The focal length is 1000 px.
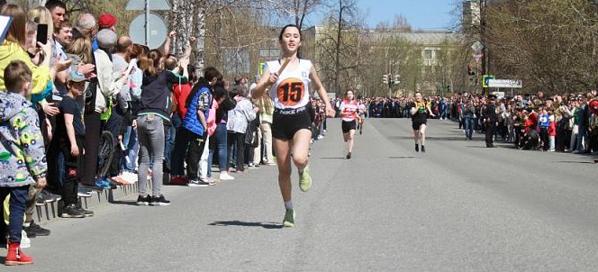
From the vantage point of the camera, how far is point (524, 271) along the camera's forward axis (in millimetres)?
6997

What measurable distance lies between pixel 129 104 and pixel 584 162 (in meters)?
14.7

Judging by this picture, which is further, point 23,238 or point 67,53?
point 67,53

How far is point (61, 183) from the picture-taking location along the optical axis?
10.5 meters

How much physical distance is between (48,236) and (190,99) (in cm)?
581

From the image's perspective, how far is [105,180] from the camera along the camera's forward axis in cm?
1324

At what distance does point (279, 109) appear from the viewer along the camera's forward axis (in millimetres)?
9997

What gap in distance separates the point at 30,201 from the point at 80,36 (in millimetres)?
3327

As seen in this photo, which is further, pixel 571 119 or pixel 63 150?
pixel 571 119

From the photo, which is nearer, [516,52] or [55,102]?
[55,102]

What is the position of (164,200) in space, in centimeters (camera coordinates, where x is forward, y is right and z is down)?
(1273, -171, 82)

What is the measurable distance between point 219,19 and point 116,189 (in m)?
20.2

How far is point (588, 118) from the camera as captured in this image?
2984 centimetres

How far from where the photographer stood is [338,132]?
54.0 meters

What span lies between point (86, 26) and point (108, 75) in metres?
0.70

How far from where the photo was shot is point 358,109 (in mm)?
30337

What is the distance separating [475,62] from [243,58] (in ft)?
117

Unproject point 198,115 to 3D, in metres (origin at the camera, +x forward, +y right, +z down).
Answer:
(14.89, -1.50, -0.30)

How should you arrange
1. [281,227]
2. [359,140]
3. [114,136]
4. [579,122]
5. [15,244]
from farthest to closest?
[359,140] > [579,122] > [114,136] > [281,227] > [15,244]

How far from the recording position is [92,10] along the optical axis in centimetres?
3653

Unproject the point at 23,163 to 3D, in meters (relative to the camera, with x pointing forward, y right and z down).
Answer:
(7.31, -2.01, 0.20)

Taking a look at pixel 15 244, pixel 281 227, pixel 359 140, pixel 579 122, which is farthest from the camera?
pixel 359 140

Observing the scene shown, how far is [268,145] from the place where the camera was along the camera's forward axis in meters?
24.4
